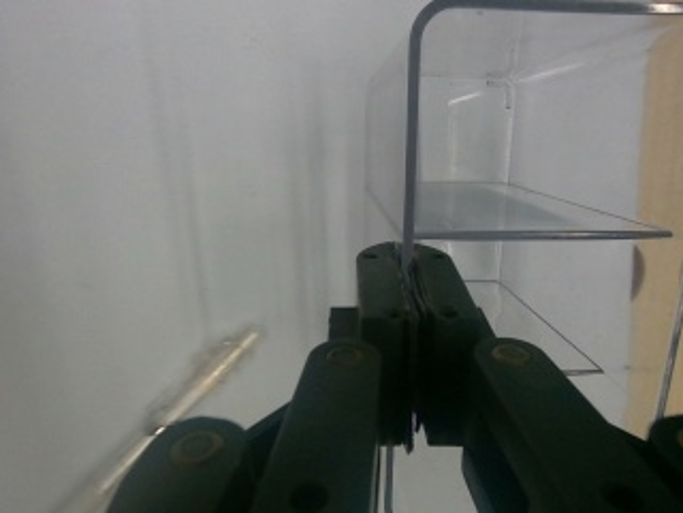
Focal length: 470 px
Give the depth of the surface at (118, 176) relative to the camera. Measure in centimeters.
About 19.2 cm.

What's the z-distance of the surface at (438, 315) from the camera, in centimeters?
About 7.9 cm.

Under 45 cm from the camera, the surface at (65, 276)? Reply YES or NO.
YES.

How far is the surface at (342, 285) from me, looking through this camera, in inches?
About 9.0 in.

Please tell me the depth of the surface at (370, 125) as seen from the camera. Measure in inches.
About 8.1 in.

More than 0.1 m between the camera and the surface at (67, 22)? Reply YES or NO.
YES.

